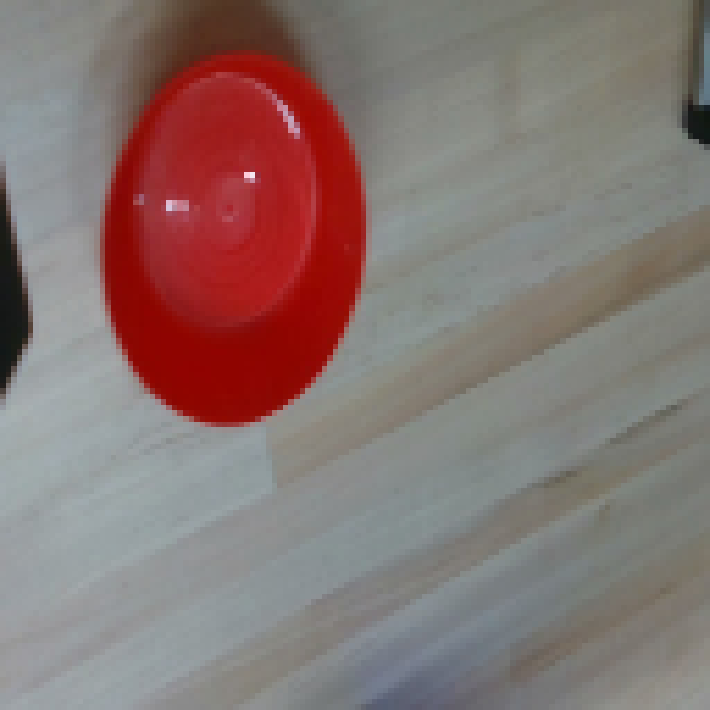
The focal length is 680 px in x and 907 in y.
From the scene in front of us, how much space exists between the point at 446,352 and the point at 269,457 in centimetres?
11.4

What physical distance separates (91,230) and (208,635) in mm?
198

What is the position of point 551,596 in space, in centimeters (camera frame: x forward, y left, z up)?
(51.2, -14.5, -13.5)

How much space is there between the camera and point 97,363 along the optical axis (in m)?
0.345

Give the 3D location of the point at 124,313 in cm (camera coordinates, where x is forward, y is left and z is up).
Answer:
(31.4, 10.5, 1.4)

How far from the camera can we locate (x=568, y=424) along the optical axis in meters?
0.460

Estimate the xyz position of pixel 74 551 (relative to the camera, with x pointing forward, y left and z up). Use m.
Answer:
(0.372, 0.151, -0.080)

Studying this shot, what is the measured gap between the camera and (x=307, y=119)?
0.331 m

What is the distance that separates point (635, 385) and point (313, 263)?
245mm

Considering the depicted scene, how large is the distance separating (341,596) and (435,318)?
5.94 inches

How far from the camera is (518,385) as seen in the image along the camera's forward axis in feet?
1.425

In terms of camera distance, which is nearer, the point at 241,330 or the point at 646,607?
the point at 241,330

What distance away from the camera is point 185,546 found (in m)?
0.393

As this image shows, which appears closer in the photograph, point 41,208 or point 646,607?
point 41,208

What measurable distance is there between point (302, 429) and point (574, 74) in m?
0.209

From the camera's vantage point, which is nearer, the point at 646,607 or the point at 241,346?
the point at 241,346

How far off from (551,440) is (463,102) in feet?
0.623

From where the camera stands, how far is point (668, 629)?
1.886 ft

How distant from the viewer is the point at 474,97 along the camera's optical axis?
0.360 meters

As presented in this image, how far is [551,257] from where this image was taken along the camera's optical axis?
0.409 meters

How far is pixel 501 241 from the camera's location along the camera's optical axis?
39.4 cm
